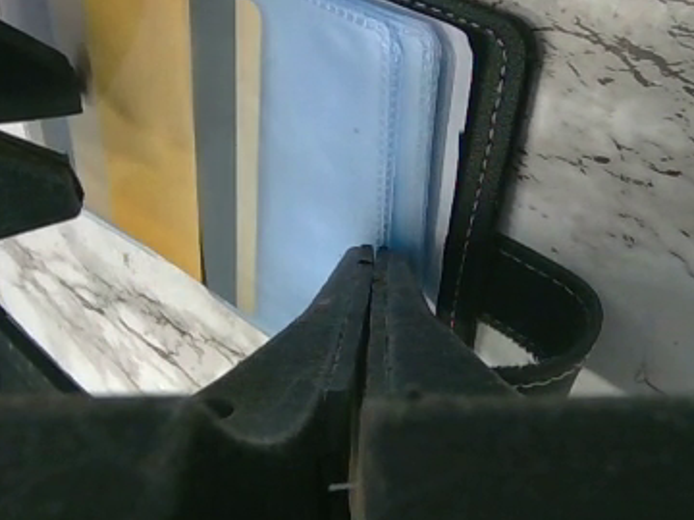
1. Do I correct left or right to get aligned with the card holder at <548, 314>?
right
2. How far is the card holder at <548, 314> from me, looking through this camera?
0.137 meters
